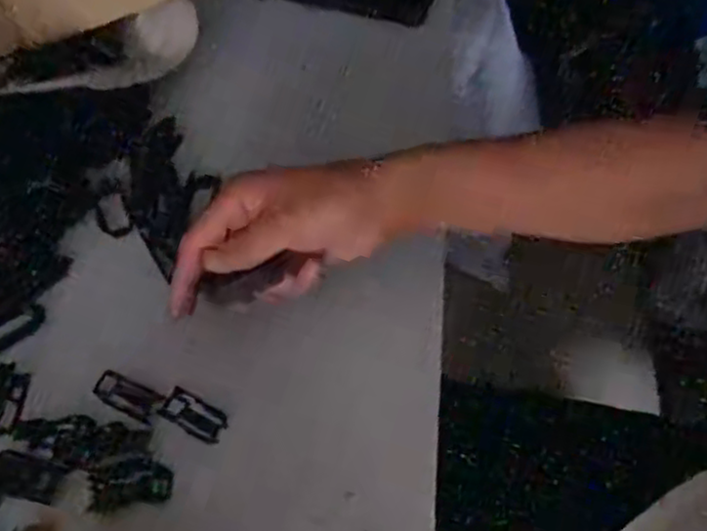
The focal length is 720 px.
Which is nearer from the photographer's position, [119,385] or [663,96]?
[663,96]

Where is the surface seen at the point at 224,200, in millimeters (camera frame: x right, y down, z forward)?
(-74, -37, 408)

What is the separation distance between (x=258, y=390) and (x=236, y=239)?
0.089 meters

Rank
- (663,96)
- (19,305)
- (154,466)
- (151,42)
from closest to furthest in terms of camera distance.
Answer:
1. (663,96)
2. (154,466)
3. (19,305)
4. (151,42)

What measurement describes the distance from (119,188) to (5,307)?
0.354 feet

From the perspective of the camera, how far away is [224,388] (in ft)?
1.365

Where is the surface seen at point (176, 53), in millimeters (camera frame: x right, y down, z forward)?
(-133, -159, 536)

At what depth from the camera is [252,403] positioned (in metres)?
0.414

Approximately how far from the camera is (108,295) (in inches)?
18.00

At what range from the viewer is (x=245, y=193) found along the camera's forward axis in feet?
1.327

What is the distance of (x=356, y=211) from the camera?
16.58 inches

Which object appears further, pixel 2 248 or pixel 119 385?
pixel 2 248

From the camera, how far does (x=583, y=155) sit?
405 mm

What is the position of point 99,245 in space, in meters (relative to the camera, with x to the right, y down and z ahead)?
(-0.170, -0.013, 0.477)

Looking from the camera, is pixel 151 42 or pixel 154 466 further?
pixel 151 42

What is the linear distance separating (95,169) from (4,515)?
231 mm

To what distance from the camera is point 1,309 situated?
1.493 ft

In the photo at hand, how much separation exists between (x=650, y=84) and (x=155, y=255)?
1.023 feet

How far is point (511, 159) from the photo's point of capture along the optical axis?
41.3cm

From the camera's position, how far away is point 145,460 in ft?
1.313

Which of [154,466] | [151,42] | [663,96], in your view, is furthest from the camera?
[151,42]

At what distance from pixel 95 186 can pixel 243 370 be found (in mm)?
180

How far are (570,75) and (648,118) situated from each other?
0.048m
